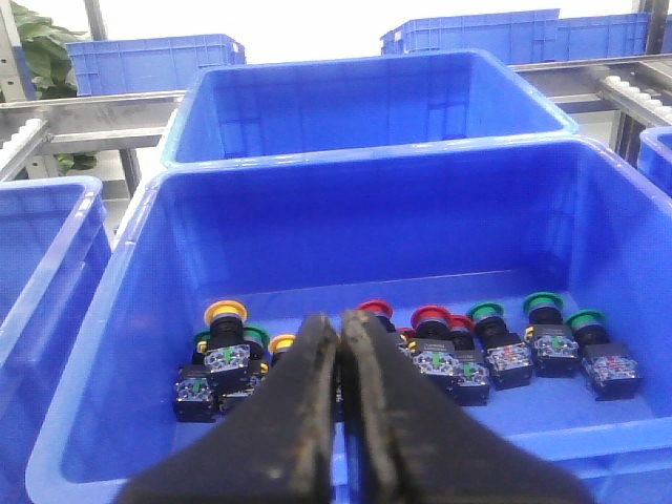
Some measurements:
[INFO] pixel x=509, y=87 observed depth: 0.65 m
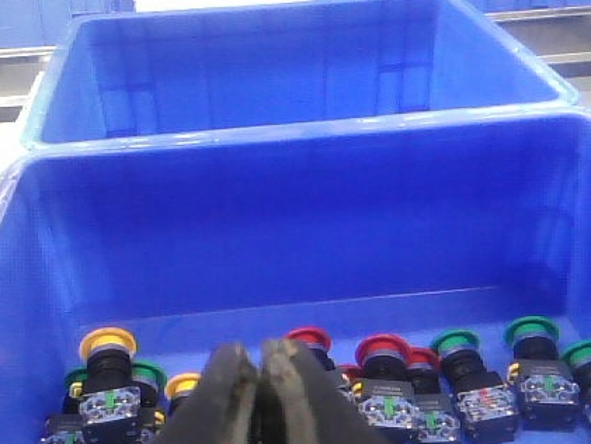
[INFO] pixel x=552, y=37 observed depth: 1.20 m
